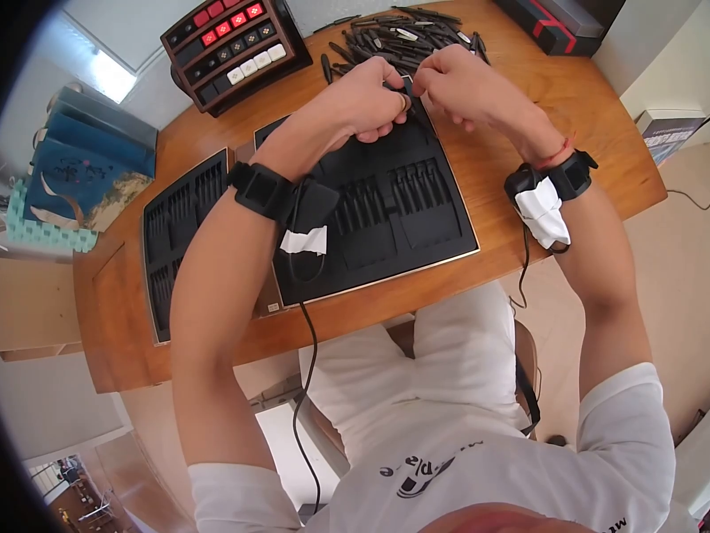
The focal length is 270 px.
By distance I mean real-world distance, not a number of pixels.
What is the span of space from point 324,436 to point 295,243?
20.72 inches

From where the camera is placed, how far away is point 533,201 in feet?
0.628

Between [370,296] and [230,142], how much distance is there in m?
0.325

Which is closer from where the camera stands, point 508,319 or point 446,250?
point 446,250

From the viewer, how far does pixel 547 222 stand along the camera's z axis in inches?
7.88

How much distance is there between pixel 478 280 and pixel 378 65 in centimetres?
25.8

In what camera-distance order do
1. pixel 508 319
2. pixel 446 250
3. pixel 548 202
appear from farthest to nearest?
pixel 508 319
pixel 446 250
pixel 548 202

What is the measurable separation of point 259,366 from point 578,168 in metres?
1.480

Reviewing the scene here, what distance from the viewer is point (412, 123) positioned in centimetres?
27.8

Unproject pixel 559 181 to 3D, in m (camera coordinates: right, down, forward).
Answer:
(0.182, -0.079, 0.187)

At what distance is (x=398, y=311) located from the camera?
0.291 metres

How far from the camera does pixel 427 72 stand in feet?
0.708

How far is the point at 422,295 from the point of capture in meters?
0.286

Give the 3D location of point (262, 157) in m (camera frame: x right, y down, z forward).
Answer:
(-0.076, -0.086, 0.196)

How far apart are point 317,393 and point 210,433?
14.87 inches

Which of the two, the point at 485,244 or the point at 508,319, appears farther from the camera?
the point at 508,319

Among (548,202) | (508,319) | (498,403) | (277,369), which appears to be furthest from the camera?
(277,369)

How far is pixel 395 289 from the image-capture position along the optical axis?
289 mm

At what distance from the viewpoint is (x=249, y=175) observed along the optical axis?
0.642 ft

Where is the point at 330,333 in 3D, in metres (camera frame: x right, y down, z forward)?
(-0.029, 0.076, 0.302)

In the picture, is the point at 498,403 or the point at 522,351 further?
the point at 522,351

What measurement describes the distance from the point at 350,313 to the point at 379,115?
0.204 meters

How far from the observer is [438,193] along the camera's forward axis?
0.277 m
